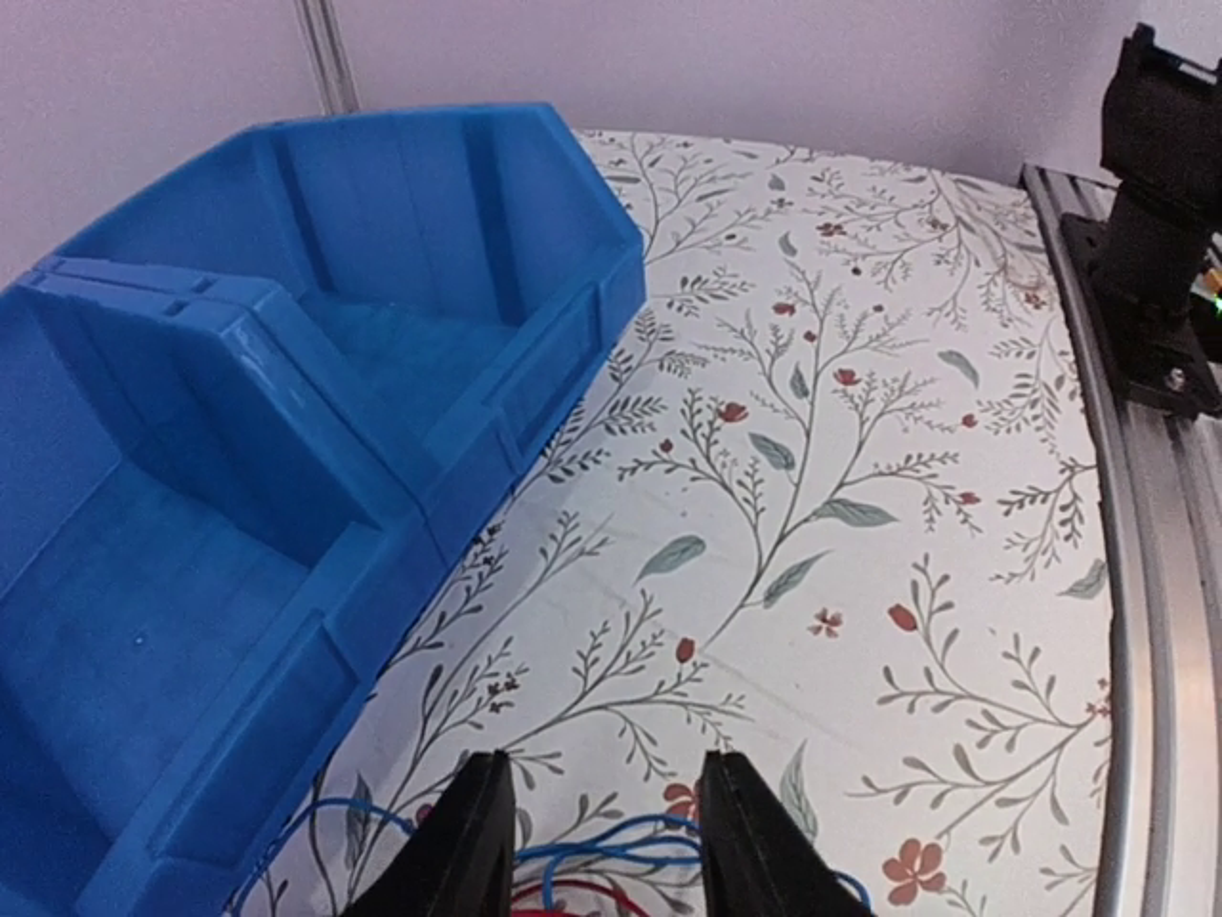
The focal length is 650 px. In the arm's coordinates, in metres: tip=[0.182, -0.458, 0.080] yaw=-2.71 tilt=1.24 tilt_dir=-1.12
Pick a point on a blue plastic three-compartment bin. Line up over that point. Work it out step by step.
Blue plastic three-compartment bin: pixel (287, 373)
Going straight down, the gripper lands at: (631, 857)
Gap right in the image ≈ -0.076 m
Gap up in the image ≈ 0.086 m
Image right, in the arm's axes = (cos(yaw), sin(yaw)) = (cos(-2.71), sin(-2.71)) = (-0.908, -0.418)
Image up, in the arm's axes = (-sin(yaw), cos(yaw)) = (0.418, -0.908)
Move = gap right × image right + gap up × image up = -0.076 × (-0.908, -0.418) + 0.086 × (0.418, -0.908) = (0.105, -0.046) m
Target = tip + move = (0.182, -0.458) + (0.105, -0.046) = (0.287, -0.504) m
Length of the move = √(0.105² + (-0.046)²) = 0.115 m
Already lined up (within 0.02 m)? 0.115 ≥ 0.02, so no
